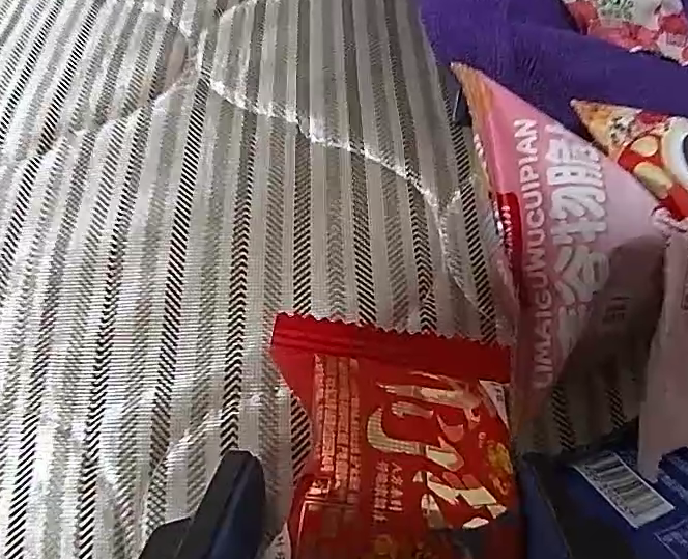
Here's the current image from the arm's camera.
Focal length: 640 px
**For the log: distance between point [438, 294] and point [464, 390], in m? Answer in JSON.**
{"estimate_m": 0.043}

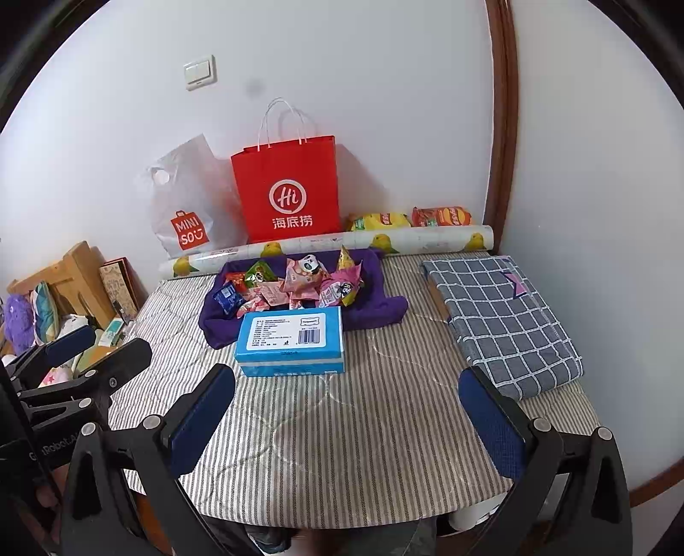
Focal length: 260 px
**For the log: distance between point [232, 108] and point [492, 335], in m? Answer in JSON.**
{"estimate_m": 0.761}

